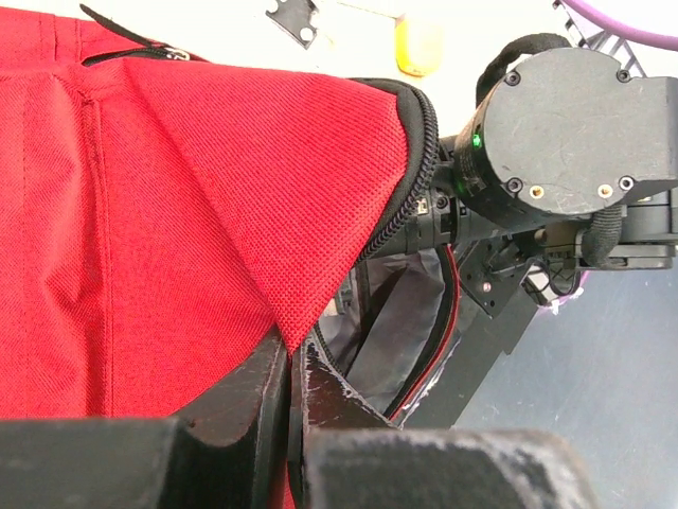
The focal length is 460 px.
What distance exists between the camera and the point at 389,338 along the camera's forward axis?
36.5 cm

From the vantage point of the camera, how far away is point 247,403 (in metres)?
0.082

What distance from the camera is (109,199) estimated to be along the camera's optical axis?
247mm

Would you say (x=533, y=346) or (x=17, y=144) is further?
(x=533, y=346)

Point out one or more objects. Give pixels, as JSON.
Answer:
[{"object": "black zipper", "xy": [417, 183]}]

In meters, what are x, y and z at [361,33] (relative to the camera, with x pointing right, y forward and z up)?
(0.021, 0.423, 0.204)

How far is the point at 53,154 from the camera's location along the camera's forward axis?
0.241 metres

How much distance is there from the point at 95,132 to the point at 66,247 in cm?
6.8

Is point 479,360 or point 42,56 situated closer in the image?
point 42,56

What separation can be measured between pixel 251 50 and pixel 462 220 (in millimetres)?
255

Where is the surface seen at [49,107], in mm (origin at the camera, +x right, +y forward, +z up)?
(-159, 242, 81)

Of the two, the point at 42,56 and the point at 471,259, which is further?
the point at 471,259

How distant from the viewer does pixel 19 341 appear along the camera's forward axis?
0.234 m

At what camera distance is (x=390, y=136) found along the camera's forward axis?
13.3 centimetres

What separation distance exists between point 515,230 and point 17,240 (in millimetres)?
252

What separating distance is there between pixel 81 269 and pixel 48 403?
0.074 metres

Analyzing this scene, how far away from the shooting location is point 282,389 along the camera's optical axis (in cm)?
8.9

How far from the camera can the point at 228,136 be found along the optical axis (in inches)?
5.89
